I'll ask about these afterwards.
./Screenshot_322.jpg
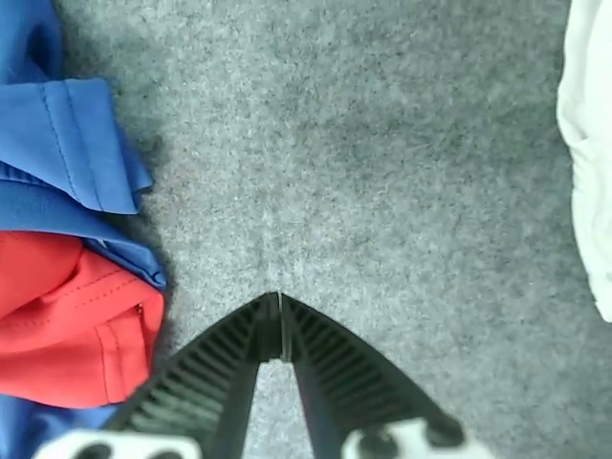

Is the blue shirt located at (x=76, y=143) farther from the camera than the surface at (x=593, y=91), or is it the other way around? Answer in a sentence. Of the blue shirt located at (x=76, y=143) and the surface at (x=593, y=91), the more remote from the camera is the surface at (x=593, y=91).
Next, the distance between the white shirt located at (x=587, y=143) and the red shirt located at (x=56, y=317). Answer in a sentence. distance from the white shirt located at (x=587, y=143) to the red shirt located at (x=56, y=317) is roughly 0.213 metres
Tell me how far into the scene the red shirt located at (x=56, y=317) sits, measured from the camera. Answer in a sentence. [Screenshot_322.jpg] The camera's distance to the red shirt located at (x=56, y=317) comes out to 0.163 metres.
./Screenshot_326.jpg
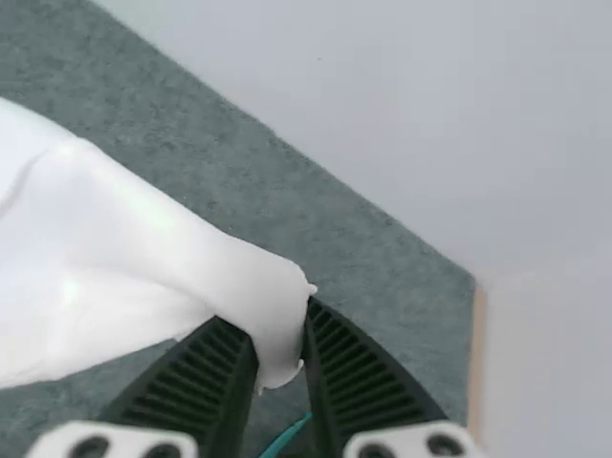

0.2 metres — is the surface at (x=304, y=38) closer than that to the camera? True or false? False
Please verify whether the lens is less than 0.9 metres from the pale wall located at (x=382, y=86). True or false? True
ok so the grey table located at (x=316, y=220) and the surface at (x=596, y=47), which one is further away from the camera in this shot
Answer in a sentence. Between the grey table located at (x=316, y=220) and the surface at (x=596, y=47), the greater distance from the camera belongs to the grey table located at (x=316, y=220).
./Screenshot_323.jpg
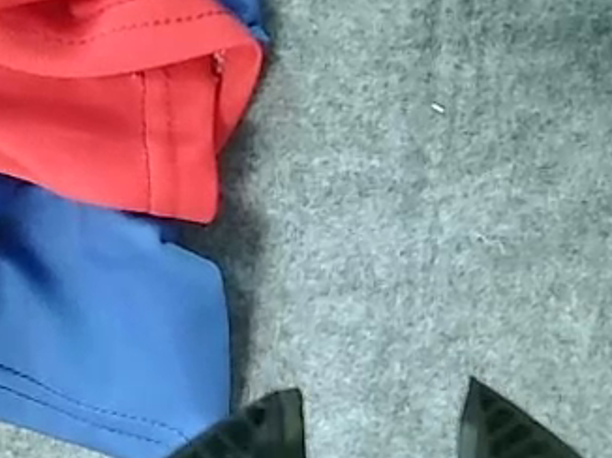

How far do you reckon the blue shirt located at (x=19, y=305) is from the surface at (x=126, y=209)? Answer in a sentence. The distance from the blue shirt located at (x=19, y=305) to the surface at (x=126, y=209) is 0.062 metres.
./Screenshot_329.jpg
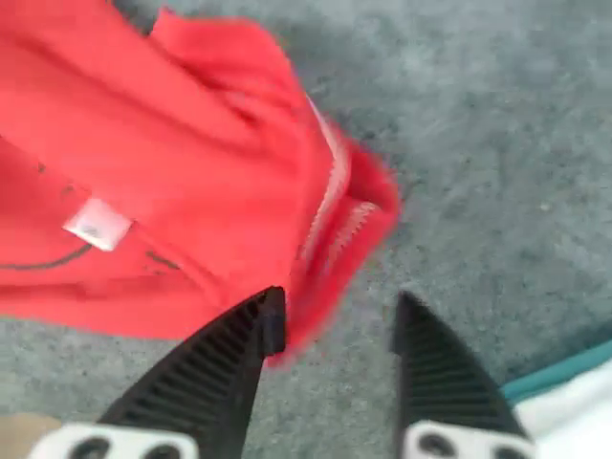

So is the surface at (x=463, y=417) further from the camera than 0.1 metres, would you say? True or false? False
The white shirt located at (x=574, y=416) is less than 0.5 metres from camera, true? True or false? True
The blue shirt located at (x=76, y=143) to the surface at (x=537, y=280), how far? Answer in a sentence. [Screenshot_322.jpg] The 3D distance between the blue shirt located at (x=76, y=143) and the surface at (x=537, y=280) comes to 0.183 metres.
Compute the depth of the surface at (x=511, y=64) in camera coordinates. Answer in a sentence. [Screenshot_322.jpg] The camera sees the surface at (x=511, y=64) at a depth of 0.161 metres.
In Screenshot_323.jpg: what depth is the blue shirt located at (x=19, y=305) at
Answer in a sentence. The z-distance from the camera to the blue shirt located at (x=19, y=305) is 0.245 metres.
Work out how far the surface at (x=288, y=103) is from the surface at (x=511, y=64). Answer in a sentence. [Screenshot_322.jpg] In the real scene, the surface at (x=288, y=103) and the surface at (x=511, y=64) are separated by 0.085 metres, point to point.
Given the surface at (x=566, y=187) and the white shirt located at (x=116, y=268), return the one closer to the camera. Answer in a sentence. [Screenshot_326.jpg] Out of the surface at (x=566, y=187) and the white shirt located at (x=116, y=268), closest to the camera is the white shirt located at (x=116, y=268).
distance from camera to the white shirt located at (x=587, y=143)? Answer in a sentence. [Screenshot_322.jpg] The range from the camera to the white shirt located at (x=587, y=143) is 0.167 metres.
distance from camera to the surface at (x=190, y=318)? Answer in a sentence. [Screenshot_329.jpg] The range from the camera to the surface at (x=190, y=318) is 0.189 metres.
